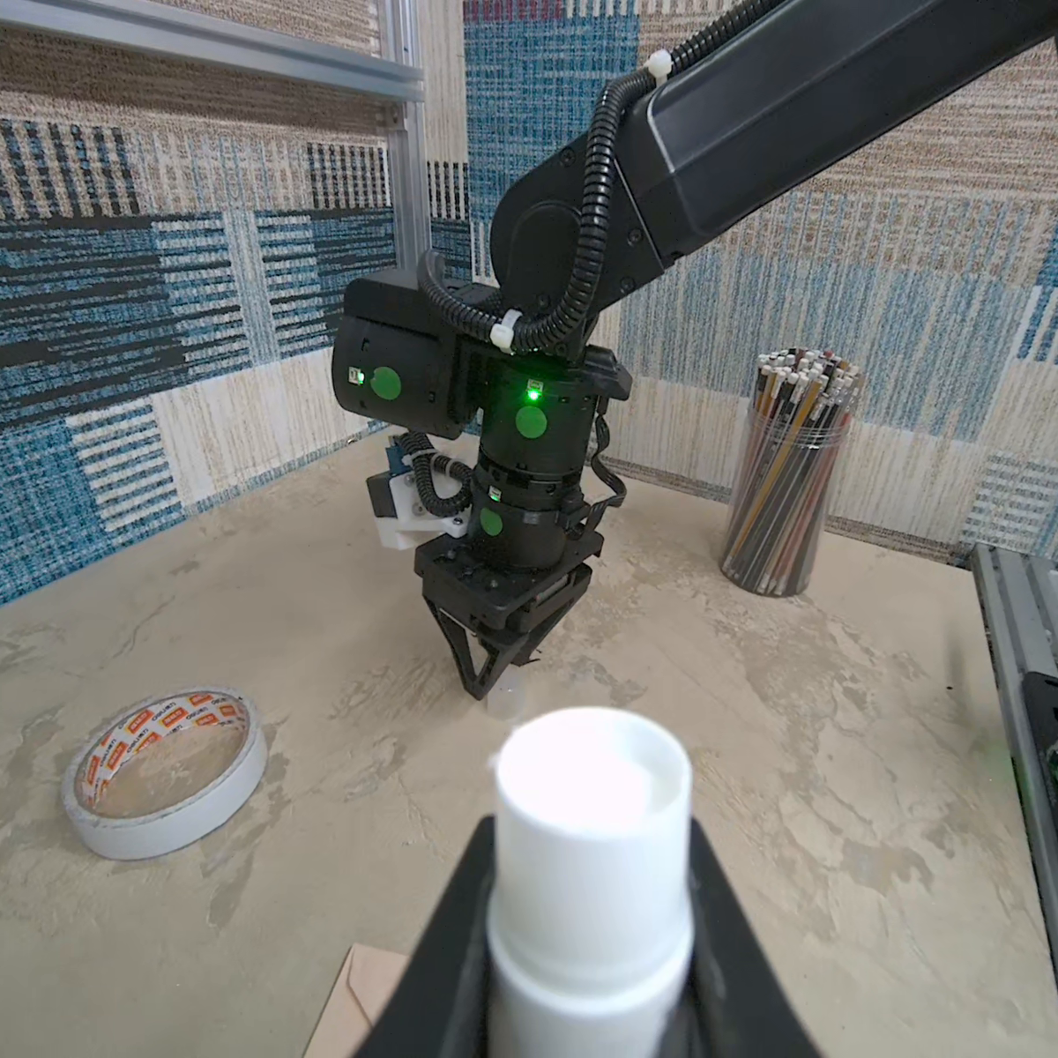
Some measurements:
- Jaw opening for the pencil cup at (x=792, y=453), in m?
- That'd be about 0.078 meters.
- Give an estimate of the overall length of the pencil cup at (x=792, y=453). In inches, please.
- I'd put the pencil cup at (x=792, y=453) at 6.1 inches.
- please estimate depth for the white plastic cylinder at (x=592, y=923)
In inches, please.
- It's 2.4 inches away.
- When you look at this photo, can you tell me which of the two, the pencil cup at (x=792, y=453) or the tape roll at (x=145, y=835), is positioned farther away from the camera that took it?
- The pencil cup is farther.
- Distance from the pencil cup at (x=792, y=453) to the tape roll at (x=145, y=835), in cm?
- Roughly 46.5 centimeters.
